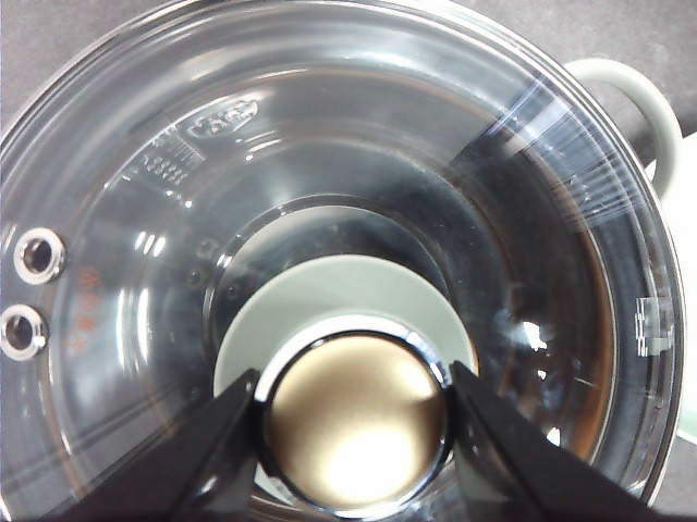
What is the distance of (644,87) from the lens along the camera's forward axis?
188 millimetres

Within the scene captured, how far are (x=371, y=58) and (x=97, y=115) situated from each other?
0.290ft

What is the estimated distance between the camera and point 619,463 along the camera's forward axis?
183 millimetres

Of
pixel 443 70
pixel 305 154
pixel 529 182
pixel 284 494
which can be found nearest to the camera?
pixel 284 494

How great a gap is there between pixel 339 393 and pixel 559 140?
12.4 centimetres

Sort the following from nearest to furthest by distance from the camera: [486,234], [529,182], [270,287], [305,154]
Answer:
[270,287], [529,182], [305,154], [486,234]

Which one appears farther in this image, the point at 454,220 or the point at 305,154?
the point at 454,220

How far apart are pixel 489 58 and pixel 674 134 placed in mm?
84

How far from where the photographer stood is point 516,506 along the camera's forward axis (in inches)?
3.25

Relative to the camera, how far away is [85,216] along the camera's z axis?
0.538ft

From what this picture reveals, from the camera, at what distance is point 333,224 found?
273 mm

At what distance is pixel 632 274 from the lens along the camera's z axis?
180 mm

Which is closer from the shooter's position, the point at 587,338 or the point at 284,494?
the point at 284,494

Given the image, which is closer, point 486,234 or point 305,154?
point 305,154

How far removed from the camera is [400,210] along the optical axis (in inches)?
10.78

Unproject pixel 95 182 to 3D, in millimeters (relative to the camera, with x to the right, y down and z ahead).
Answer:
(-86, -25, 161)

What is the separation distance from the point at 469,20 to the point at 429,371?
115mm

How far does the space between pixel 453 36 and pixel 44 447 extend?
7.64 inches

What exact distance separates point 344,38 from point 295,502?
13.4 centimetres

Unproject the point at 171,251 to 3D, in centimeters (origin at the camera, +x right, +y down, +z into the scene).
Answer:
(-8.8, -0.4, 23.0)

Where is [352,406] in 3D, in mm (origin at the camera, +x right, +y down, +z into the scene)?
(-2, 31, 107)

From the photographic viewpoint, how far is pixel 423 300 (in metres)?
0.141

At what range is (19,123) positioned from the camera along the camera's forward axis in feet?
0.466
